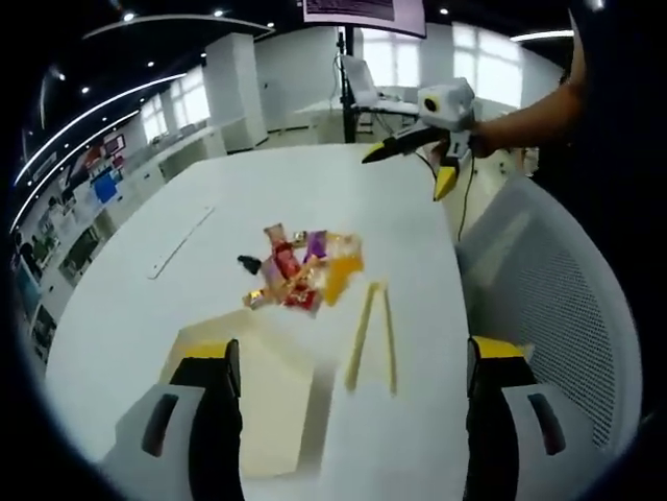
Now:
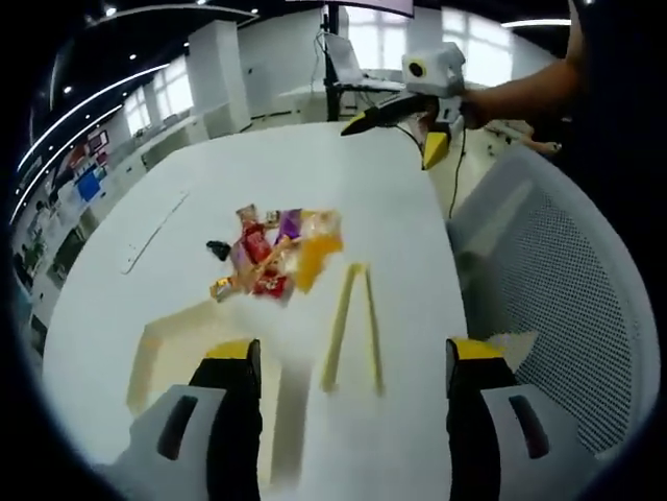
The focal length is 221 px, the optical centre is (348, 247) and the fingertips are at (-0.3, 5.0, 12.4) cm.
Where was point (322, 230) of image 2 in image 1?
[346, 251]
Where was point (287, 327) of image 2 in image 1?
[315, 335]
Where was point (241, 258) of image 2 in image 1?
[273, 273]
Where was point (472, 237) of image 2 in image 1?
[478, 260]
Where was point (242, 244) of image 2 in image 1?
[274, 261]
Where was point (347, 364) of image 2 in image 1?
[366, 369]
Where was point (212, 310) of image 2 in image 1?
[246, 318]
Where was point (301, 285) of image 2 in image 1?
[328, 299]
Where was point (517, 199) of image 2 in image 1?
[518, 225]
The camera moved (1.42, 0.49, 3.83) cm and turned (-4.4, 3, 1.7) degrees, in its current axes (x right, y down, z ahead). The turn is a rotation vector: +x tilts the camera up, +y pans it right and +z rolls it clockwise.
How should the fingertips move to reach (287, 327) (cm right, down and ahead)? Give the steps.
Match in image 1: (315, 335)
Lens distortion: too large to triangulate
Estimated depth ≈ 21.7 cm
Right of the camera ≈ -6.6 cm
Down from the camera ≈ 8.4 cm
From the fingertips = (right, down, depth) - fingertips = (-6.6, 8.4, 21.7) - (-0.3, 5.0, 12.4) = (-6.3, 3.4, 9.3) cm
Between the fingers? no
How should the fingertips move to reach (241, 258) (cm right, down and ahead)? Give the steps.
Match in image 1: (273, 273)
Lens distortion: too large to triangulate
Estimated depth ≈ 26.2 cm
Right of the camera ≈ -14.0 cm
Down from the camera ≈ 1.3 cm
From the fingertips = (right, down, depth) - fingertips = (-14.0, 1.3, 26.2) - (-0.3, 5.0, 12.4) = (-13.7, -3.7, 13.8) cm
Between the fingers? no
